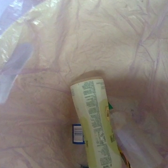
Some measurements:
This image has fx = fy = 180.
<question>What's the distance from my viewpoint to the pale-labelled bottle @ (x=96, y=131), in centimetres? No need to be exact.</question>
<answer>about 32 centimetres</answer>
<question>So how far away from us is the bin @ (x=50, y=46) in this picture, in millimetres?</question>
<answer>about 271 millimetres</answer>
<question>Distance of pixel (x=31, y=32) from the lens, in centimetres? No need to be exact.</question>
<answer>about 24 centimetres</answer>
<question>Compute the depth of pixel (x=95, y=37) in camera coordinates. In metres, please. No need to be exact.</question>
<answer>about 0.28 metres</answer>
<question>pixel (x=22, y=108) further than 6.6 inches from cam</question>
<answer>yes</answer>
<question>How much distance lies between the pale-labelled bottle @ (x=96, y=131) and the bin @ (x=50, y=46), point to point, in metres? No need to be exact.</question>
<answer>about 0.17 metres</answer>
